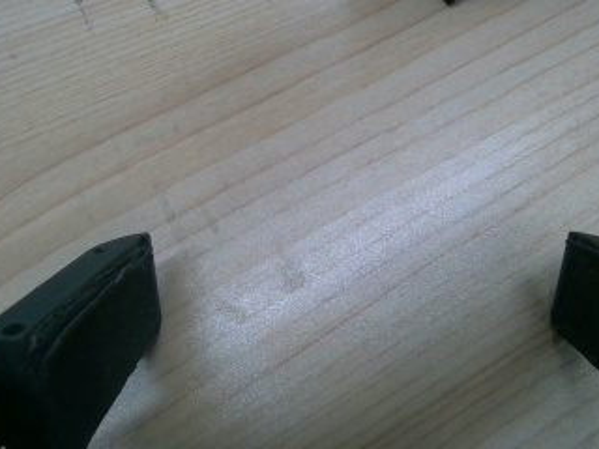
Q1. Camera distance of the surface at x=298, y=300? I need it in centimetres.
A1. That's 10.1cm.

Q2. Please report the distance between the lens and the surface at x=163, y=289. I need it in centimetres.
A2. 10.3cm.

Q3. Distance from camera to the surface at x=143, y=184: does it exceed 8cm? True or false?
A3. true

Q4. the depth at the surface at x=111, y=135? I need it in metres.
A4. 0.117m or so.

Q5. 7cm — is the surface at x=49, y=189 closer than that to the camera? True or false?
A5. false

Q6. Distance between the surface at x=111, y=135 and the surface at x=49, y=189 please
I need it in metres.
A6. Around 0.022m.

